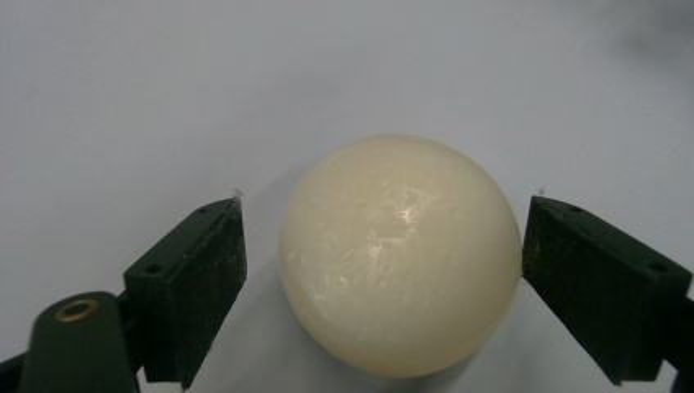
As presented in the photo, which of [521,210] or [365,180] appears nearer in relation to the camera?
[365,180]

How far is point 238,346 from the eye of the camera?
0.111m

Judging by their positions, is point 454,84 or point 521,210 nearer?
point 521,210

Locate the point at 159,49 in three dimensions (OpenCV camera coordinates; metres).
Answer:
(-0.089, -0.070, 0.168)

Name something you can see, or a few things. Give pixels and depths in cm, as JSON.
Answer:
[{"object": "cream-coloured ball", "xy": [400, 256], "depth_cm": 8.7}]

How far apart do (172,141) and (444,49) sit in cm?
12.9

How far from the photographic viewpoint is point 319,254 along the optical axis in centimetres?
8.9

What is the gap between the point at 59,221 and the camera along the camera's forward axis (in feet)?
0.424

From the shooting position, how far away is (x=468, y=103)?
154mm

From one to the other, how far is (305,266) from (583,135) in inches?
5.16

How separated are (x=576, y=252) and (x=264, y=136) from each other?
11.5 cm

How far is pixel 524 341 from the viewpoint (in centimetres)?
11.2

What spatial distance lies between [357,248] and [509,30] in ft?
0.494

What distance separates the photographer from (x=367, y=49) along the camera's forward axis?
0.168 metres

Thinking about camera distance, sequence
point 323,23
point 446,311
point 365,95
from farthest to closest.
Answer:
point 323,23, point 365,95, point 446,311

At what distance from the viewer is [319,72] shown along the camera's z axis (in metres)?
0.162

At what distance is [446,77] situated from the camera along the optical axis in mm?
161

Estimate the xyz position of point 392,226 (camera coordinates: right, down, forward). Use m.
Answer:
(0.011, 0.008, 0.090)
